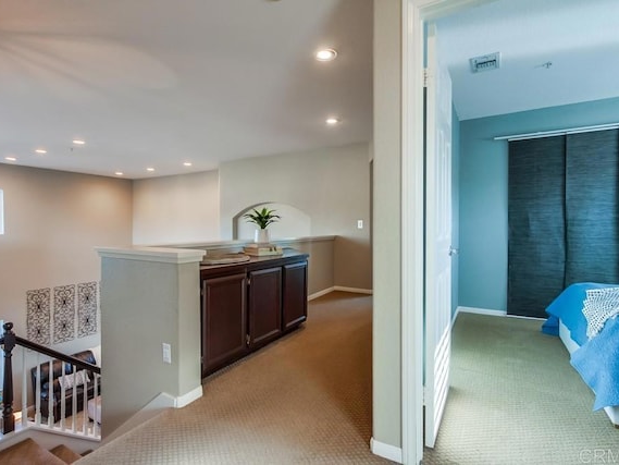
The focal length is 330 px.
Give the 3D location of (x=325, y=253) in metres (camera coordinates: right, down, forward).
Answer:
(0.25, 0.33, 5.28)

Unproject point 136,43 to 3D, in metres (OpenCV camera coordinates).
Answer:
(-1.20, -1.32, 2.29)

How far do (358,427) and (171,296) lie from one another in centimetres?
138

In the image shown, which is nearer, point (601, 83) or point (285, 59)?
point (285, 59)

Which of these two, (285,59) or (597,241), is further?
(597,241)

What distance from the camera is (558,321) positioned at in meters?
3.50

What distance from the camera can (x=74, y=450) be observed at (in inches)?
128

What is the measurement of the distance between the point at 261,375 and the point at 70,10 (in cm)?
267

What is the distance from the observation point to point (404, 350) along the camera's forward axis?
157 cm

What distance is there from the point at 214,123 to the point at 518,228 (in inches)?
155

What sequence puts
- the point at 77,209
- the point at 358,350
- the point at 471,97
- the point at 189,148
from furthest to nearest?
the point at 77,209, the point at 189,148, the point at 471,97, the point at 358,350

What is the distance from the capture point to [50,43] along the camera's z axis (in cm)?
225

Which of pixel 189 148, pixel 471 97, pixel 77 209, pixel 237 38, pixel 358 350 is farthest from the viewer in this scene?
pixel 77 209

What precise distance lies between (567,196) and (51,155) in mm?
7955

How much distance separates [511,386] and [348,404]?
1.22m

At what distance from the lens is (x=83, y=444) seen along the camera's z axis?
10.7 ft

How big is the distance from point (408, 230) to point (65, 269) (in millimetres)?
8686

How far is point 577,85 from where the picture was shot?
333 cm

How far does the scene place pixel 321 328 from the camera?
3.65 m

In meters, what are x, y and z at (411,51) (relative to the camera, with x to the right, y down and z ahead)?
(0.46, -0.82, 1.53)

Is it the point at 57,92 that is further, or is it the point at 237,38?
the point at 57,92

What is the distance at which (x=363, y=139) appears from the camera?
511cm

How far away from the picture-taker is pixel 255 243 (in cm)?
347
